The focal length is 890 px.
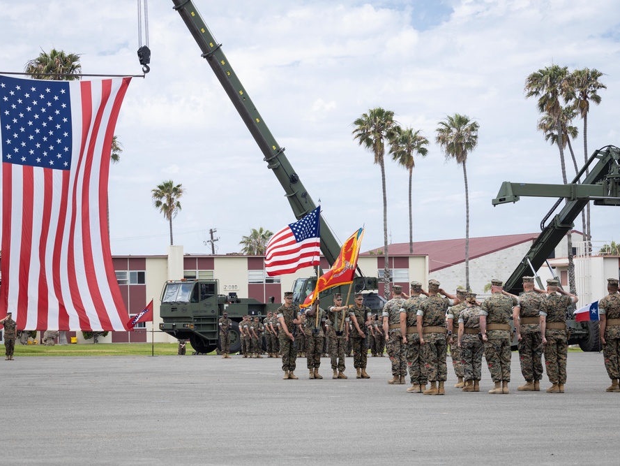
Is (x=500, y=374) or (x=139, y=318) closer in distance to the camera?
(x=500, y=374)

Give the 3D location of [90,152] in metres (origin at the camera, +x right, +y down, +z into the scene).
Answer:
(-3.00, -1.10, 12.21)

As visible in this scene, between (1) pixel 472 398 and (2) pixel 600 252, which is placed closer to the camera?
(1) pixel 472 398

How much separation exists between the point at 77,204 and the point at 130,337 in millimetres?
42186

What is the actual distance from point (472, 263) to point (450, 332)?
5415cm

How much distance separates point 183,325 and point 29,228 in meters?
22.4

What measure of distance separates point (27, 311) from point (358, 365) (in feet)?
29.7

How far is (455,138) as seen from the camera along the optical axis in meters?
61.4

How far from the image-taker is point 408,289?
180 feet

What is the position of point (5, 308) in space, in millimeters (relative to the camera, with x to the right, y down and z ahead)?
(-3831, 947, 11230)

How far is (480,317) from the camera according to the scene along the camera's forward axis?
1486 centimetres

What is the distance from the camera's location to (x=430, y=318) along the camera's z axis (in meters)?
14.4

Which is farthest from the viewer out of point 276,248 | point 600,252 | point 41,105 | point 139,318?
point 600,252

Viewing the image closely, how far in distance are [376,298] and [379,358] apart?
4302 mm

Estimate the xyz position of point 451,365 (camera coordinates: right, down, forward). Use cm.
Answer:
(378, 352, 2386)

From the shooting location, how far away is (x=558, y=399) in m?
13.3

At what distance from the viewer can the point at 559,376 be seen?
14684mm

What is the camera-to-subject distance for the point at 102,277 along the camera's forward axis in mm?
12169

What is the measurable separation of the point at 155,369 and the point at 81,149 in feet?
36.9

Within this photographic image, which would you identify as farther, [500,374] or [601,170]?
[601,170]

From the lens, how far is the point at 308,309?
19.4 meters

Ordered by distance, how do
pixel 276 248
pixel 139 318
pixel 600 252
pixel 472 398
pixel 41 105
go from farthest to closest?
1. pixel 600 252
2. pixel 139 318
3. pixel 276 248
4. pixel 472 398
5. pixel 41 105

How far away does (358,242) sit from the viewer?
21079 mm
